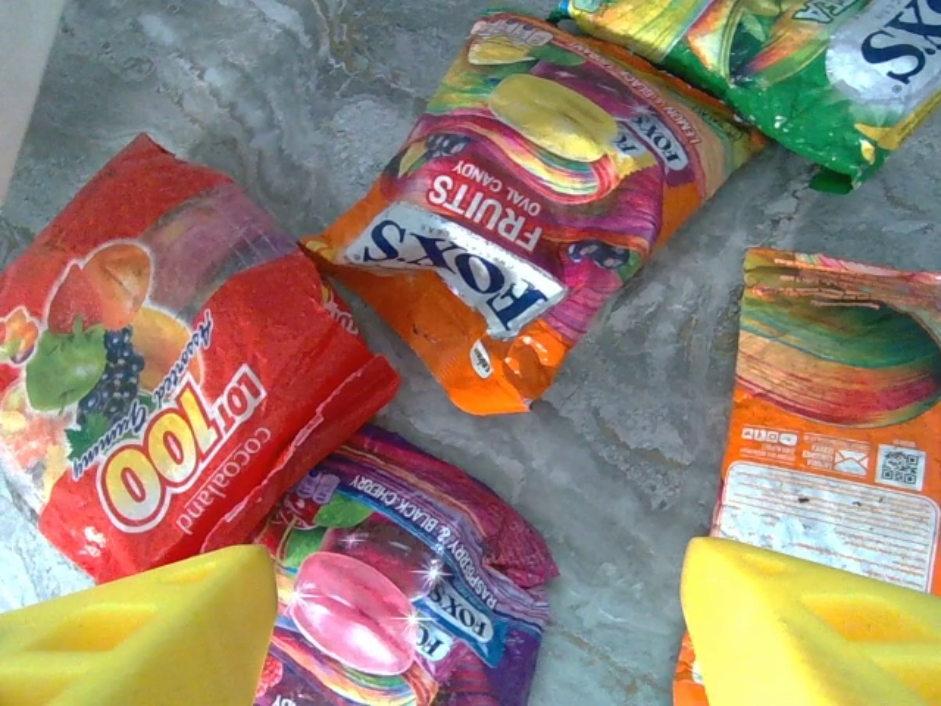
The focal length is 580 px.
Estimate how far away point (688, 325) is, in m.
0.22
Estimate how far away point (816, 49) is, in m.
0.19
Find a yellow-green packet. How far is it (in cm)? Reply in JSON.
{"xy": [765, 74], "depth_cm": 19.6}
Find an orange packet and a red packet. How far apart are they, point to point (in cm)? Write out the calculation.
Orange packet: pixel (531, 208), depth ≈ 21.0 cm
Red packet: pixel (162, 384), depth ≈ 20.4 cm
Difference in the image plane ≈ 14.7 cm
Depth difference = 21.0 - 20.4 = 0.6 cm
Distance = √(difference in the image plane² + depth difference²) = √(14.7² + 0.6²) = 14.7 cm
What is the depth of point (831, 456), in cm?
17.8
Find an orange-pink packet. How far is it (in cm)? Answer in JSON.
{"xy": [832, 427], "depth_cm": 18.0}
